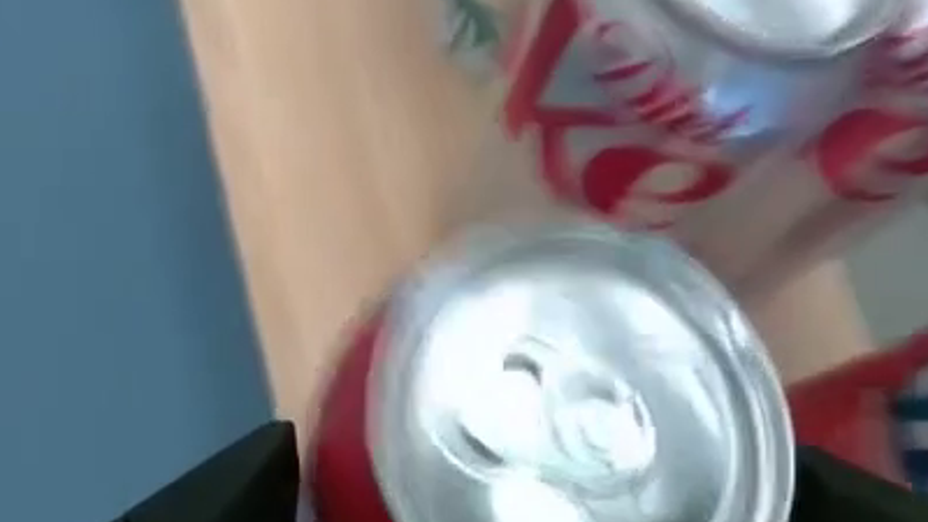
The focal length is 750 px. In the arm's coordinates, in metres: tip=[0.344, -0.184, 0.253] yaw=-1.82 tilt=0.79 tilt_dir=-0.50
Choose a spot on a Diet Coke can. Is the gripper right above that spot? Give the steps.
Diet Coke can: pixel (694, 29)
Going straight down, the gripper lands at: (548, 476)
Offset right in the picture ≈ 0.020 m
Offset up in the picture ≈ 0.071 m
Picture right, in the arm's axes = (cos(yaw), sin(yaw)) = (cos(-1.82), sin(-1.82)) = (-0.247, -0.969)
Picture up, in the arm's axes = (-sin(yaw), cos(yaw)) = (0.969, -0.247)
Move = offset right * picture right + offset up * picture up = 0.020 * (-0.247, -0.969) + 0.071 * (0.969, -0.247) = (0.064, -0.037) m
Goal = tip + move = (0.344, -0.184) + (0.064, -0.037) = (0.408, -0.221) m
Distance to move = sqrt(0.064^2 + (-0.037)^2) = 0.074 m
Lined up (within 0.02 m)? 0.074 >= 0.02, so no
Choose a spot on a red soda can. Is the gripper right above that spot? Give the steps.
Red soda can: pixel (551, 460)
Going straight down, the gripper lands at: (548, 476)
Offset right in the picture ≈ -0.011 m
Offset up in the picture ≈ -0.006 m, ignoring height (the point only appears above the landing spot because of the viewpoint)
Picture right, in the arm's axes = (cos(yaw), sin(yaw)) = (cos(-1.82), sin(-1.82)) = (-0.247, -0.969)
Picture up, in the arm's axes = (-sin(yaw), cos(yaw)) = (0.969, -0.247)
Move = offset right * picture right + offset up * picture up = -0.011 * (-0.247, -0.969) + (-0.006) * (0.969, -0.247) = (-0.003, 0.012) m
Goal = tip + move = (0.344, -0.184) + (-0.003, 0.012) = (0.341, -0.172) m
Distance to move = sqrt((-0.003)^2 + 0.012^2) = 0.012 m
Lined up (within 0.02 m)? 0.012 < 0.02, so yes
